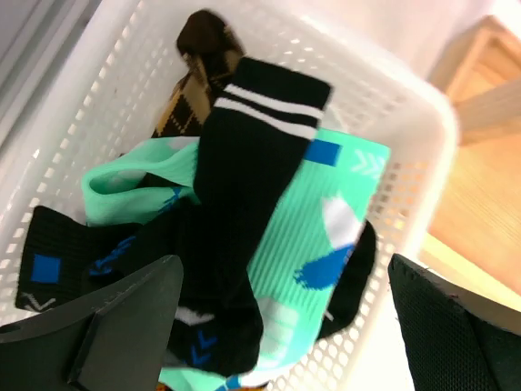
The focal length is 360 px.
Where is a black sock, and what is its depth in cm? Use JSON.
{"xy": [342, 309], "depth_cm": 27.2}
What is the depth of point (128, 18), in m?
0.230
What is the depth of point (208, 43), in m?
0.266
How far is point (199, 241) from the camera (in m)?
0.231
